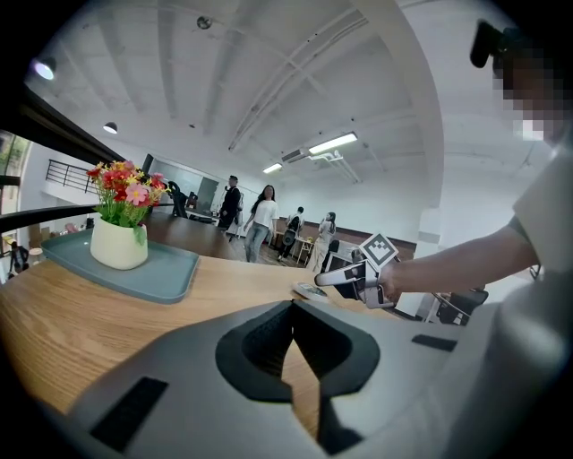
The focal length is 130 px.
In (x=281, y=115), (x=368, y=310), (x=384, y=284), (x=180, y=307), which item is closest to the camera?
(x=180, y=307)

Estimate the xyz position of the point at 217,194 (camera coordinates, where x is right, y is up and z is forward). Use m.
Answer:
(-3.392, 1.756, 5.888)

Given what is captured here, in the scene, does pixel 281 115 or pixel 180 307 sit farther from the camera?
pixel 281 115

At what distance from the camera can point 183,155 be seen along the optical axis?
401.9 cm

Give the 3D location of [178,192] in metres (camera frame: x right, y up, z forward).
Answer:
(-1.278, 0.461, 1.290)

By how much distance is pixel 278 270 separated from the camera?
1.683ft

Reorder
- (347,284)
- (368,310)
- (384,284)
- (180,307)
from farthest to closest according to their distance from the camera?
(368,310), (347,284), (384,284), (180,307)

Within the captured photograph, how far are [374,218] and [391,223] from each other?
427 mm

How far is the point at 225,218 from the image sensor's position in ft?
9.04

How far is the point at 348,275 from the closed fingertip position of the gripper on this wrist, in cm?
20.0

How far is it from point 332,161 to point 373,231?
1972mm

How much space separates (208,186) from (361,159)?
6.24 meters

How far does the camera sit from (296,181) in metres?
5.49

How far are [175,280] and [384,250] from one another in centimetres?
41.7

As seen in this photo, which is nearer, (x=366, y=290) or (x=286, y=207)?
(x=366, y=290)

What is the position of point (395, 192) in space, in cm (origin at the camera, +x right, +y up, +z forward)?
(242.5, 90.2, 255.1)

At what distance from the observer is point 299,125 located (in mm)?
2771

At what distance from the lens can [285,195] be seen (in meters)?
5.95

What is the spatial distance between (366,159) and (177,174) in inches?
288.32

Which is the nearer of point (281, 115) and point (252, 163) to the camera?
point (281, 115)

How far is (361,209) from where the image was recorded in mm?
3189

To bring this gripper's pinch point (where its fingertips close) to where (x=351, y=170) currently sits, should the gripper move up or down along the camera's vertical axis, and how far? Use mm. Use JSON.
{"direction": "up", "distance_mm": 1526}

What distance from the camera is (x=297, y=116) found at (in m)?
2.49

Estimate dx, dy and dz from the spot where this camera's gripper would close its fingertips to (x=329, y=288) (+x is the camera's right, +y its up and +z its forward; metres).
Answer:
(0.143, -0.157, 0.363)

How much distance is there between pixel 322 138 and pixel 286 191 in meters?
3.27

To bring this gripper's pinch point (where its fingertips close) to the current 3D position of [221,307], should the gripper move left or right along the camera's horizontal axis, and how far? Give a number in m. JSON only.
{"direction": "left", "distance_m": 0.122}

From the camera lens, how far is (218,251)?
0.55 m
